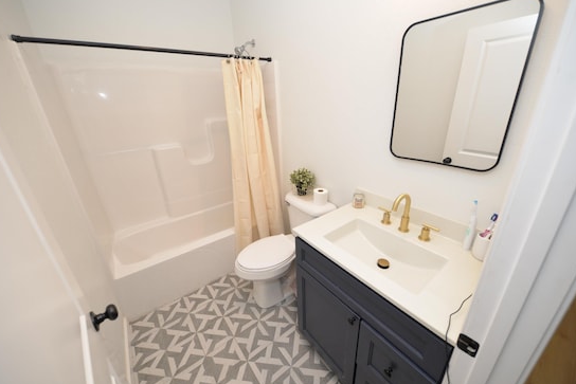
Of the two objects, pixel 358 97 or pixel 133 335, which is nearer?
pixel 358 97

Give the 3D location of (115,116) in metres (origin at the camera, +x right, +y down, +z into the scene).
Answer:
(-1.42, -0.63, 1.82)

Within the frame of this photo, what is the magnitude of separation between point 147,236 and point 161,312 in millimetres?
721

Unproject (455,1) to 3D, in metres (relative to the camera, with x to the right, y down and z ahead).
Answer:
(0.67, -0.76, 0.83)

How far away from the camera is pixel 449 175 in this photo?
1.01m

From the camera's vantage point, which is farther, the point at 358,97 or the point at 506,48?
the point at 358,97

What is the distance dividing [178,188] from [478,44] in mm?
2353

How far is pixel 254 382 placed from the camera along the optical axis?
4.29ft

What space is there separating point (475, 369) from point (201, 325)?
1608 millimetres

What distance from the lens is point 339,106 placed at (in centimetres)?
136

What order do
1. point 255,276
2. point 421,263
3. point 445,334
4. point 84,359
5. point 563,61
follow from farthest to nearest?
point 255,276, point 421,263, point 445,334, point 84,359, point 563,61

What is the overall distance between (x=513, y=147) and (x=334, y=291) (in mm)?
926

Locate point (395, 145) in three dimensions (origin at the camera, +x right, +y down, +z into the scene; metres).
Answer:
(0.57, -0.25, 1.15)

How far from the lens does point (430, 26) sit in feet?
3.00

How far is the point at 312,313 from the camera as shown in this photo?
1.28 meters

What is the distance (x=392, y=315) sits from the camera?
805 mm

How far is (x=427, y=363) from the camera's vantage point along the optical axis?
0.74 meters

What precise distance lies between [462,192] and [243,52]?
6.71ft

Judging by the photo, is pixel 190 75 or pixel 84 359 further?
pixel 190 75

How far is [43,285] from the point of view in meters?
0.43

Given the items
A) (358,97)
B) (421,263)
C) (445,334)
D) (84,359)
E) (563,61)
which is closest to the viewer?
(563,61)

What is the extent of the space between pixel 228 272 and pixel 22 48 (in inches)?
77.1

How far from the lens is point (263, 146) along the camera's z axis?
1.88m
